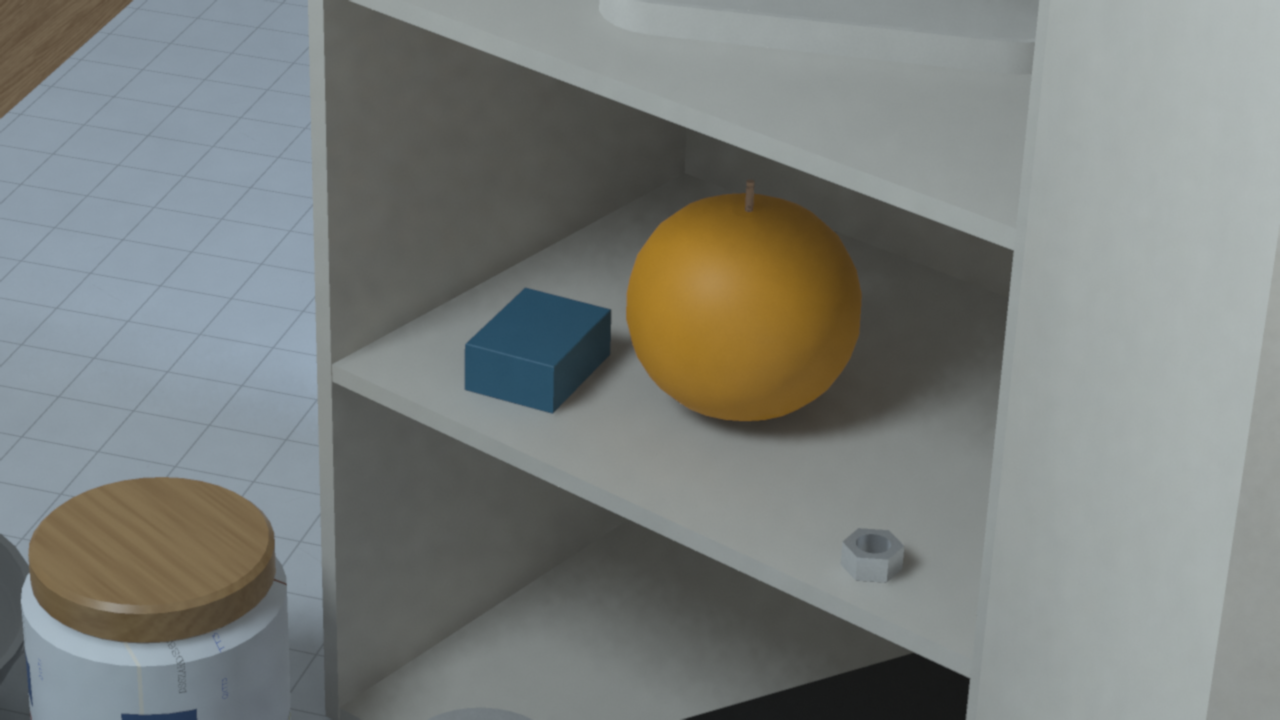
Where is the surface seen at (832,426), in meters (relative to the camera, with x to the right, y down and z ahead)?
(0.062, 0.021, 1.016)

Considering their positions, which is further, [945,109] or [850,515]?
[850,515]

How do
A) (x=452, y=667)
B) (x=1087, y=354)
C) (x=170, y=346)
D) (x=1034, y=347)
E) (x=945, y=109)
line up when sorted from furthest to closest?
(x=170, y=346), (x=452, y=667), (x=945, y=109), (x=1034, y=347), (x=1087, y=354)

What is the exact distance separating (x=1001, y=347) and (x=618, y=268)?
0.454ft

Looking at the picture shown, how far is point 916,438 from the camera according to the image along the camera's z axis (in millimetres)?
1011

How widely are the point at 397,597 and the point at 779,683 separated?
140 mm

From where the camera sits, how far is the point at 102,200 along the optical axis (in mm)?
1453

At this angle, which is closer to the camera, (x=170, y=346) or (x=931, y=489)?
(x=931, y=489)

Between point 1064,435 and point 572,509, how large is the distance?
44.4 cm

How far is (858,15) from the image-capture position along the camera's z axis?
946 millimetres

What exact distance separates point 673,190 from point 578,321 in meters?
0.136

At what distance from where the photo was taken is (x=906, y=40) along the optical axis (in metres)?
0.922

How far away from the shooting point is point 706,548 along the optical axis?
37.79 inches

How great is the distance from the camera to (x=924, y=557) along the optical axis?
95.2 centimetres

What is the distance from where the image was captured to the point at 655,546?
120.6 centimetres

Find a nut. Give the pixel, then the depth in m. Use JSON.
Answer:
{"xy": [872, 555], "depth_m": 0.936}

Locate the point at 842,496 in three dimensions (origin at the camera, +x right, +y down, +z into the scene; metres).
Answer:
(0.063, 0.042, 0.980)

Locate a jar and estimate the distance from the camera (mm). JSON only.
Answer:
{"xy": [156, 607], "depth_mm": 1009}

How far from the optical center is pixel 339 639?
43.18 inches
